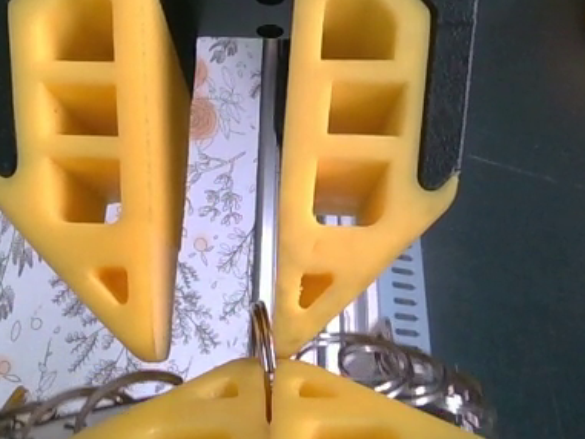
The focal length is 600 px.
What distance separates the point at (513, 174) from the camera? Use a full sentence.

Seen from the camera, the point at (513, 174) lies at a depth of 52.8 centimetres.

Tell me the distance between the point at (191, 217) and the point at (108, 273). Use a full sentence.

The vector from the point at (191, 217) to the point at (108, 273) has a length of 30.5 centimetres.

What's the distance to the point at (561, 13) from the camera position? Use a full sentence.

The point at (561, 13) has a depth from the camera of 65.4 centimetres.

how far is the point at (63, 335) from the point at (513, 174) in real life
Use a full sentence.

The distance from the point at (513, 174) to the point at (63, 335) is 38.8 centimetres.

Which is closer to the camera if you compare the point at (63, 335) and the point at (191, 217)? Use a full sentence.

Between the point at (191, 217) and the point at (63, 335), the nearer to the camera turns out to be the point at (63, 335).

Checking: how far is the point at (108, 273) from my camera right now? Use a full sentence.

The range from the camera to the point at (108, 273) is 9.3 centimetres.

